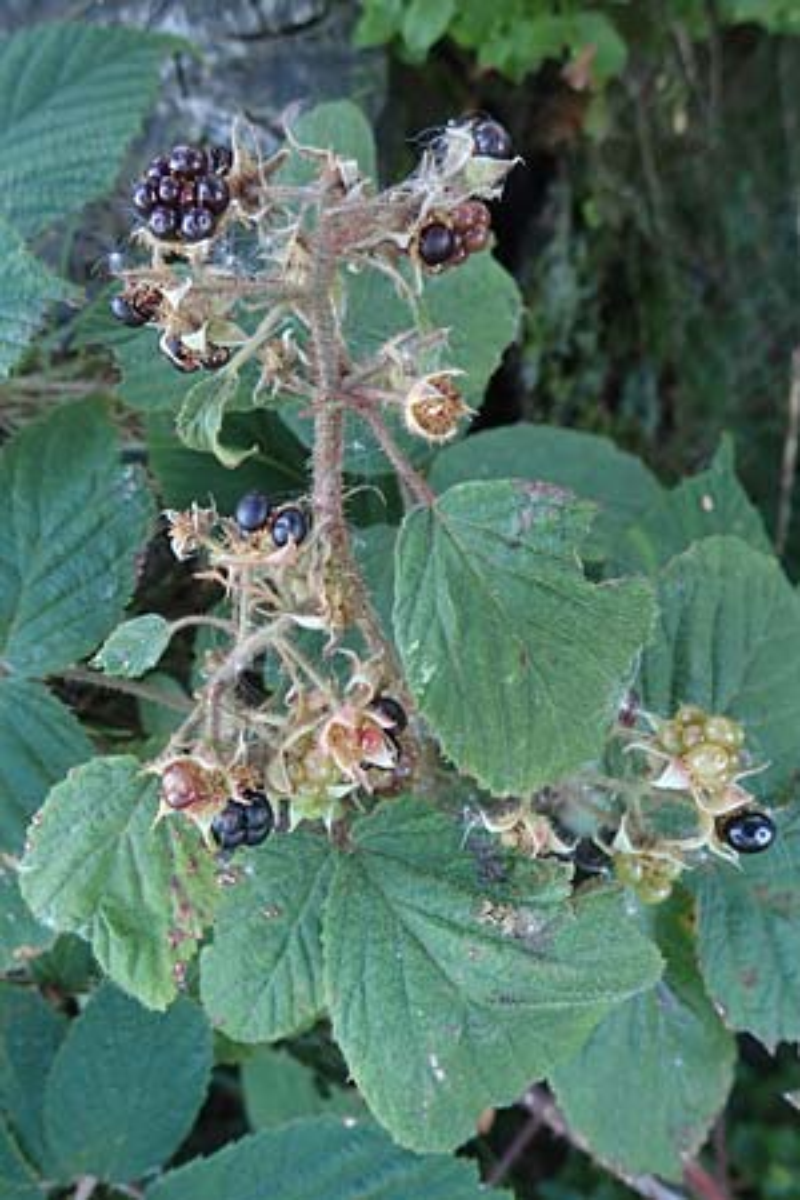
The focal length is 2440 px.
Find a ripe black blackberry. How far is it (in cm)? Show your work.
Position in the image: (185, 193)
Opposite edges: (150, 230), (225, 148)
Size in the image = √((225 - 150)² + (230 - 148)²) = 111 px
Physical size ≈ 1.6 cm
Depth = focal length × physical size / size in the image = 2440 × 1.6 / 111 = 35.2 cm
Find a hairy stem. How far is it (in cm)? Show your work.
Position in the image: (398, 460)
Opposite edges: (364, 406), (430, 505)
Size in the image = √((430 - 364)² + (505 - 406)²) = 119 px
Physical size ≈ 1.9 cm
Depth = focal length × physical size / size in the image = 2440 × 1.9 / 119 = 39.0 cm
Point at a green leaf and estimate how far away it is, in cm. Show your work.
Position in the image: (460, 974)
Opposite edges: (332, 886), (574, 1052)
Size in the image = √((574 - 332)² + (1052 - 886)²) = 293 px
Physical size ≈ 4.8 cm
Depth = focal length × physical size / size in the image = 2440 × 4.8 / 293 = 40.0 cm
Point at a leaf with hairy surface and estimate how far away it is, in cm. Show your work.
Position in the image: (121, 876)
Opposite edges: (70, 772), (174, 996)
Size in the image = √((174 - 70)² + (996 - 772)²) = 247 px
Physical size ≈ 3.9 cm
Depth = focal length × physical size / size in the image = 2440 × 3.9 / 247 = 38.5 cm
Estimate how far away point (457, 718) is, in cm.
37.6
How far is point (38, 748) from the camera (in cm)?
45.4
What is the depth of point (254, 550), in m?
0.360
